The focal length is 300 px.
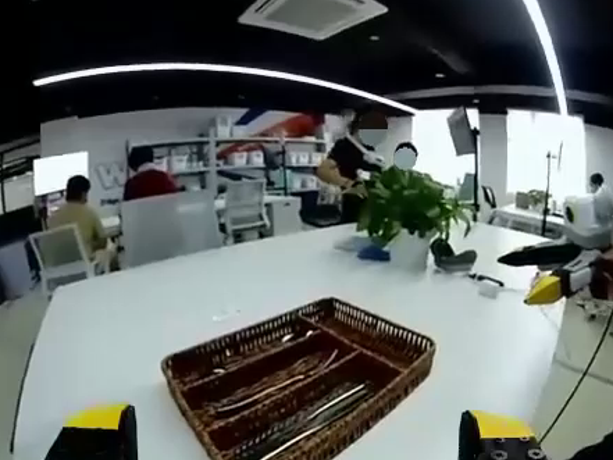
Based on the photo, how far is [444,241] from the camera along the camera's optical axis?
0.89 m

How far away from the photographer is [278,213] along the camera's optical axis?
9.761ft

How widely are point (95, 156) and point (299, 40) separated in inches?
128.49

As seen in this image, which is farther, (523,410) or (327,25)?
(327,25)

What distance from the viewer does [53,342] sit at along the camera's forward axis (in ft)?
1.44

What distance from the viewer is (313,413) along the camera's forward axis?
12.71 inches

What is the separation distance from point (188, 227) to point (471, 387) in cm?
119.1

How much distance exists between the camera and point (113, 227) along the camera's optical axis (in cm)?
216.3

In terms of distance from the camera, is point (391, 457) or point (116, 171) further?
point (116, 171)

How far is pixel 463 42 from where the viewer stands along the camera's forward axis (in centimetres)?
268.5

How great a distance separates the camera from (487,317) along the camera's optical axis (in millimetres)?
551

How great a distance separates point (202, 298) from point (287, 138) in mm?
4459

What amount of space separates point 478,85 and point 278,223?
403.9 cm

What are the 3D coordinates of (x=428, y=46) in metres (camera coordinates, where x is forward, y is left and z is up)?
(2.979, -1.532, 2.387)

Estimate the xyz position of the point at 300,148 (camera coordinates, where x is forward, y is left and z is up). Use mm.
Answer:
(4939, 91, 1417)

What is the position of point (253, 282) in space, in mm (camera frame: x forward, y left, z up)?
(793, 146, -145)

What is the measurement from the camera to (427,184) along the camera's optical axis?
809 millimetres

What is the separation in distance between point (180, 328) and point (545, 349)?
2.490 ft

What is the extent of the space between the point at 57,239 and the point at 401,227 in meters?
2.02

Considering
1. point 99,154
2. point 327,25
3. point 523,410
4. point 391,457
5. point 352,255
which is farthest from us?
point 99,154

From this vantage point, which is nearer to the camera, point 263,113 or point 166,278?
point 166,278

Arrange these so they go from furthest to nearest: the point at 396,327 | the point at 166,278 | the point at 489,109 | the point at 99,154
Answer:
the point at 489,109 > the point at 99,154 > the point at 166,278 > the point at 396,327

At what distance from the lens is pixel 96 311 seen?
600 millimetres
